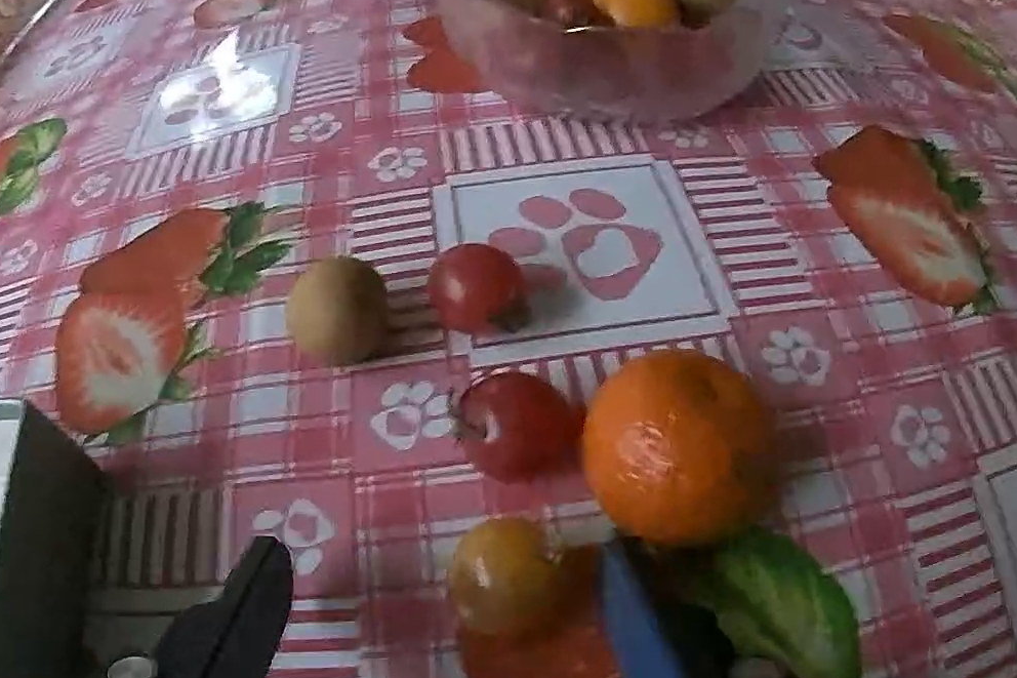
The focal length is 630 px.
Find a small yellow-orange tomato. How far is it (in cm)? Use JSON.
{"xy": [507, 576], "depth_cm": 11.0}
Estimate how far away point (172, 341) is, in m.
0.173
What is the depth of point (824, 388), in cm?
13.9
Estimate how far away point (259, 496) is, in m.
0.144
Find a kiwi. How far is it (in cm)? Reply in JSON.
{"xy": [334, 309], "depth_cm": 14.4}
